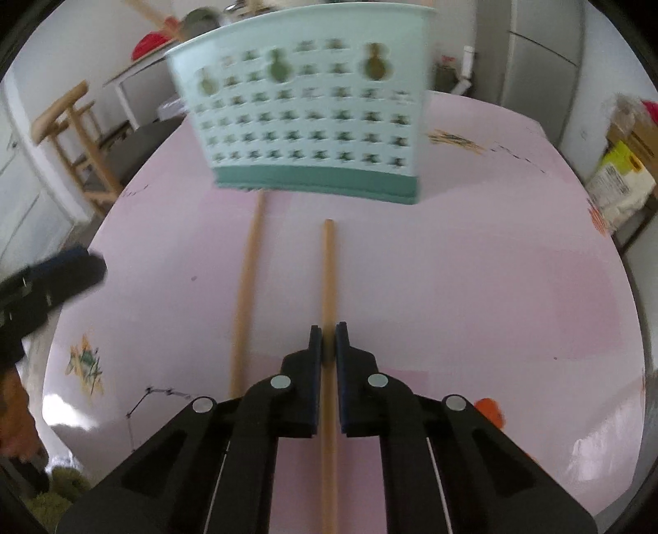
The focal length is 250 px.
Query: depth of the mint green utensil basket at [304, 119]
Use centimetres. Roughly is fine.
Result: 15
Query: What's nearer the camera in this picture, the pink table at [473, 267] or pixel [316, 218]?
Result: pink table at [473, 267]
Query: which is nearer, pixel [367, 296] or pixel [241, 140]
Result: pixel [367, 296]
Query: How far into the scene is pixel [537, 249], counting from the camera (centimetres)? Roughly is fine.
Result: 15
